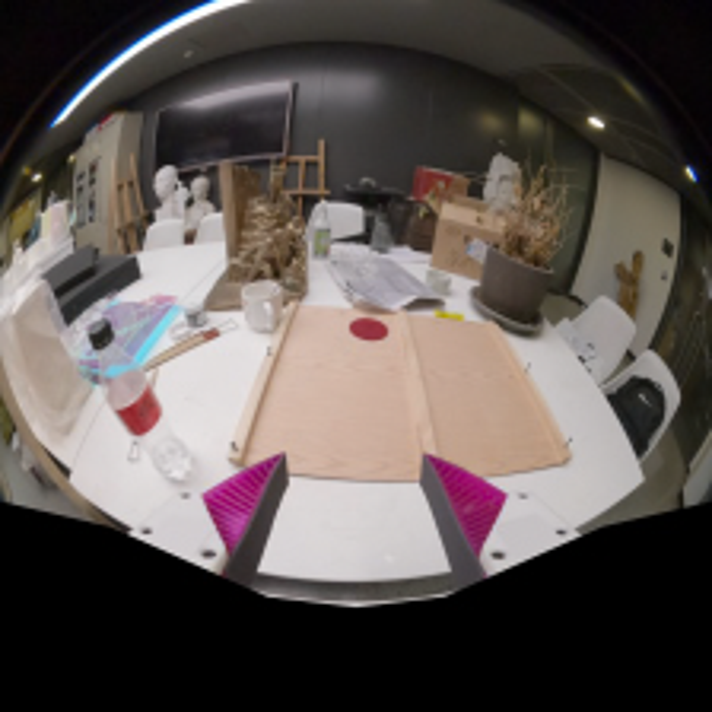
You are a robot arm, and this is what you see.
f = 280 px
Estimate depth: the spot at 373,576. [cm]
~23.9 centimeters
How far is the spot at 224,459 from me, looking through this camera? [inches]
~13.6 inches
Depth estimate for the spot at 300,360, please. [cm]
~52.8 centimeters
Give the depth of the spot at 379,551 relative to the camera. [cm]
~26.7 centimeters
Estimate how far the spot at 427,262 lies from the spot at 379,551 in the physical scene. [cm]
~106.0 centimeters
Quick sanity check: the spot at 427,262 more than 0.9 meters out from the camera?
Yes
